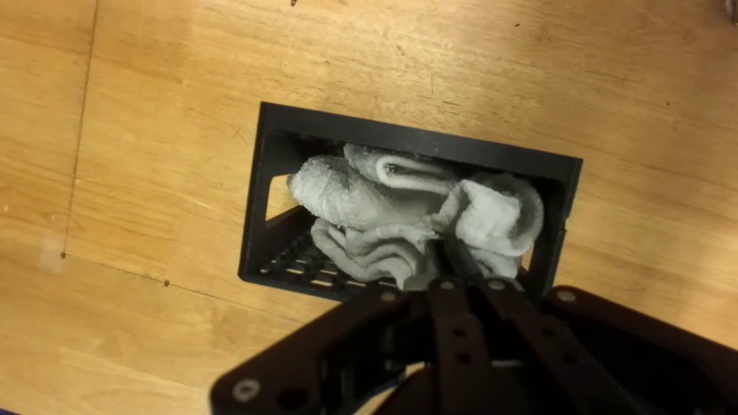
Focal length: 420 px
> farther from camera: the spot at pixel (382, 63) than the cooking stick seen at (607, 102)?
I don't see any cooking stick in this image.
